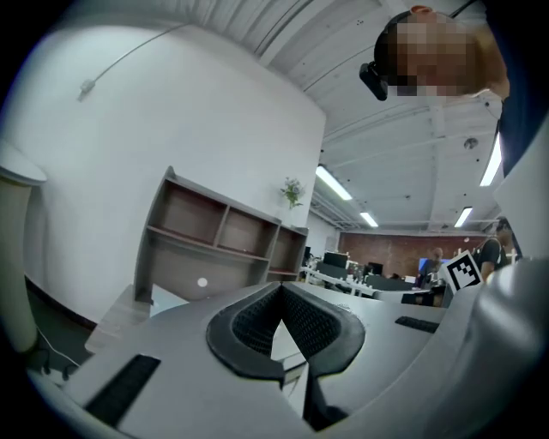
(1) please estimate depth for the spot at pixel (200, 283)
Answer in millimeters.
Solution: 604 millimeters
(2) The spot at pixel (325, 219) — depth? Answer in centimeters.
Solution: 480.1 centimeters
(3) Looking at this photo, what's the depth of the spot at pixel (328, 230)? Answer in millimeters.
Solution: 5128 millimeters
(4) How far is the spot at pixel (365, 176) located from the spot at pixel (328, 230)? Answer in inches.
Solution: 123.2 inches
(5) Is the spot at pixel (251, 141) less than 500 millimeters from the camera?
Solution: nope
